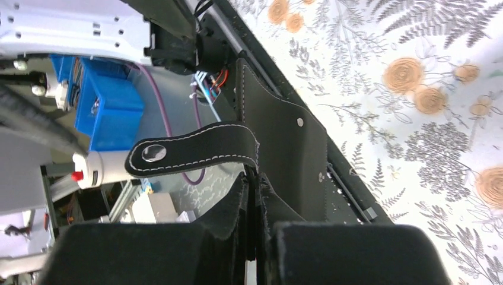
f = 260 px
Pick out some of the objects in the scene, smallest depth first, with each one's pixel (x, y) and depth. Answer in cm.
1. white box: [148, 208], 58.8 cm
2. blue plastic bin: [110, 108], 63.3 cm

